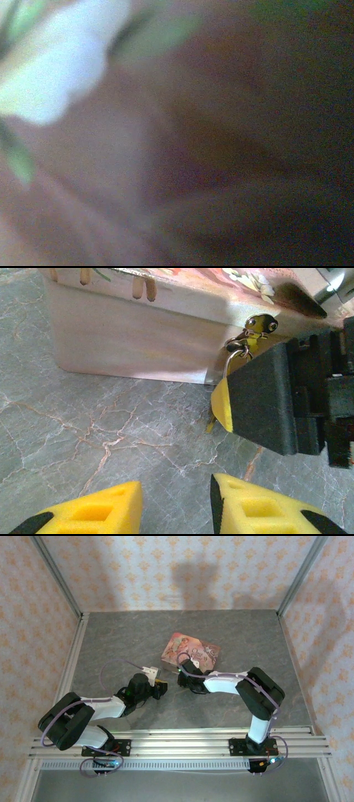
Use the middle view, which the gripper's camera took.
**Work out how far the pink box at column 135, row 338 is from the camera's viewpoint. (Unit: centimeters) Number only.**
13.9

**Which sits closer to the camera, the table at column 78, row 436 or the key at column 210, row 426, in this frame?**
table

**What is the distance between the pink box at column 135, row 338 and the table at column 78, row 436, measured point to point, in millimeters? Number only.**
72

